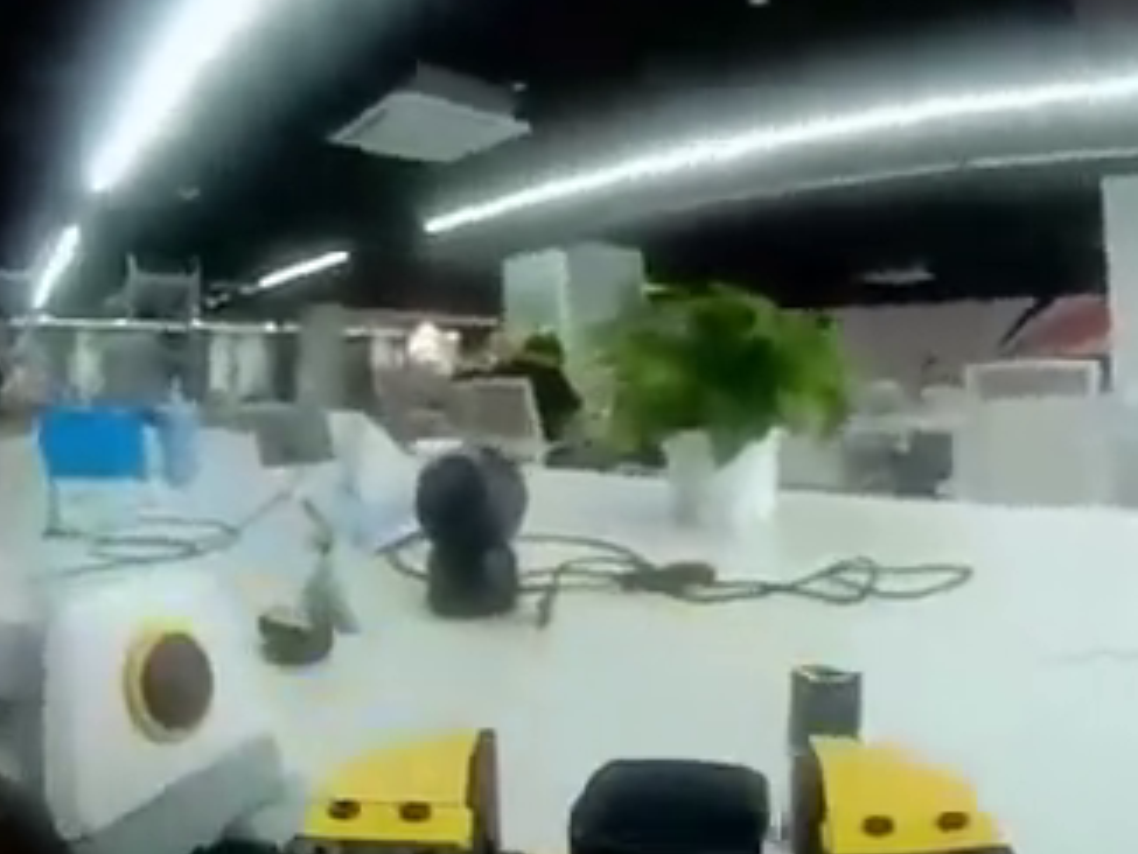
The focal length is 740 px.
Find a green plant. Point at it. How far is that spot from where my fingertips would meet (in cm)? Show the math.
Where the fingertips would meet: at (738, 689), depth ≈ 12.8 cm
Green plant: at (730, 365), depth ≈ 86.3 cm
Forward = object depth - fingertip depth = 86.3 - 12.8 = 73.5 cm
Right of the fingertips ≈ 5.1 cm
Down from the fingertips ≈ -8.0 cm
Straight-line distance = √(forward² + right² + down²) = √(73.5² + 5.1² + (-8.0)²) = 74.1 cm
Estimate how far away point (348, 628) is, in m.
0.495
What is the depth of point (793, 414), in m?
0.880
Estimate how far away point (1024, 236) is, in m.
4.555
